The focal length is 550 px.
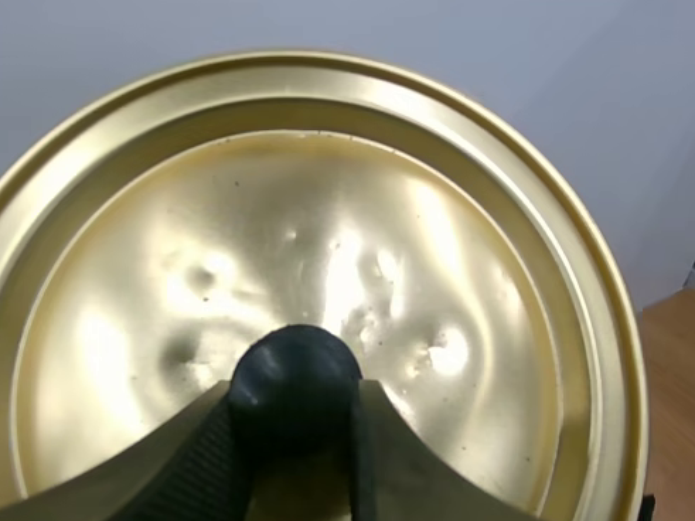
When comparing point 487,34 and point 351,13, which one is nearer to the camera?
point 351,13

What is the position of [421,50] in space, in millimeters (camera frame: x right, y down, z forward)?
(42, -121, 316)

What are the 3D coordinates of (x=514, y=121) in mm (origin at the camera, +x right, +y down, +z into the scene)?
(120, -100, 393)

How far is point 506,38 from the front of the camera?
0.346 meters

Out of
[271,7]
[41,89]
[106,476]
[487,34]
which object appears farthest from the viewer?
[487,34]

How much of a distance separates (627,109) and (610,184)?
7.5 cm

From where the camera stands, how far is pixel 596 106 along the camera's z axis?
432 millimetres

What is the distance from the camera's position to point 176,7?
0.773 ft

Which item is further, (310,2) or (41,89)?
(310,2)

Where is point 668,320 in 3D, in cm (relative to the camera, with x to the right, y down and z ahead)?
(41.7, 7.8, 70.0)

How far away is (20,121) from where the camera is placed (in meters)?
0.229

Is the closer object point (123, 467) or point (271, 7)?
point (123, 467)

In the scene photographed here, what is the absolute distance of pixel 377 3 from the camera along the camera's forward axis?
28.4 centimetres

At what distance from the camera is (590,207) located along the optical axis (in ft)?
1.672

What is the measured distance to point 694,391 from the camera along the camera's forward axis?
0.612 meters

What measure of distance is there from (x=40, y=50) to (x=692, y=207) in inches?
25.84

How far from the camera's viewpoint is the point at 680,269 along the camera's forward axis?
0.703 meters

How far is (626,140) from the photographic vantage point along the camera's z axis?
0.480 m

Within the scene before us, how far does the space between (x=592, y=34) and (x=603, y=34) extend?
0.042 feet

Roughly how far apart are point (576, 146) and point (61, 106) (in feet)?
1.237

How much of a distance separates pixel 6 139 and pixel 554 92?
34.5cm

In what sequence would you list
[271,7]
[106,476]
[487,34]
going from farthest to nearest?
[487,34] > [271,7] > [106,476]
